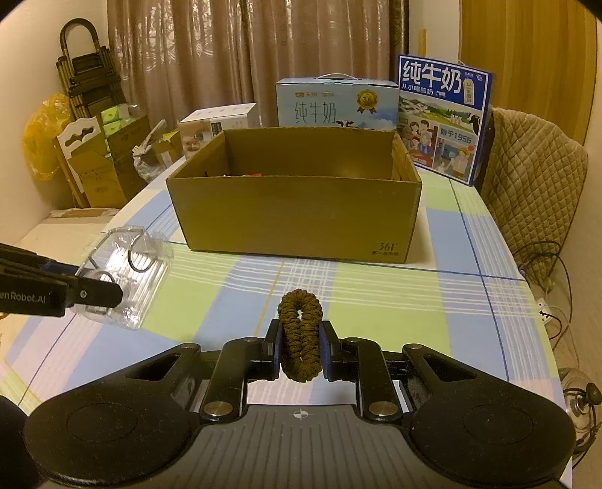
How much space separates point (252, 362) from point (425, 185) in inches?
23.03

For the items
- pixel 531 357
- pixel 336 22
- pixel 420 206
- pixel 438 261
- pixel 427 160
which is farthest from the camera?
pixel 336 22

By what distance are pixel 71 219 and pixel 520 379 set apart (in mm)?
1720

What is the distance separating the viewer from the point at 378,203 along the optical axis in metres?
0.32

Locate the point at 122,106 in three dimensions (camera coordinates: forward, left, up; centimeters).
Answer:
(110.3, 94.5, 81.9)

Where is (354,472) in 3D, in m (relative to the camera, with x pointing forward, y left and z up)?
(0.039, -0.010, -0.037)

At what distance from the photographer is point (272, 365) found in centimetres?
8.9

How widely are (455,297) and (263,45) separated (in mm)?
1506

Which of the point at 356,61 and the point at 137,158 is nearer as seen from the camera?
the point at 137,158

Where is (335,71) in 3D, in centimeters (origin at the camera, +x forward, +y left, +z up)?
(123.1, -18.2, 99.6)

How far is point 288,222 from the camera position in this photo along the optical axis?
0.36 metres

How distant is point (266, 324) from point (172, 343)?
4.54 inches

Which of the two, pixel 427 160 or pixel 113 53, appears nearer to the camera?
pixel 427 160

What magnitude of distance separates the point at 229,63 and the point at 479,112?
4.595ft

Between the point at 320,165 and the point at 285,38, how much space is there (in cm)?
117.0

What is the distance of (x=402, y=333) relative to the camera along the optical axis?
29.8 cm

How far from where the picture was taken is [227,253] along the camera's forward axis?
1.373ft

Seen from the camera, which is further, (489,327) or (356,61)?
(356,61)

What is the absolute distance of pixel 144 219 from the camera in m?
0.51

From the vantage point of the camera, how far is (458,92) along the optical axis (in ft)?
1.48

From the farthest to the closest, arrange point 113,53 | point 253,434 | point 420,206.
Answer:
point 113,53
point 420,206
point 253,434

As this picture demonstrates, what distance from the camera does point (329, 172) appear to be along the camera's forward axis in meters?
0.52

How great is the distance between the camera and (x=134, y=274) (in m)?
0.18
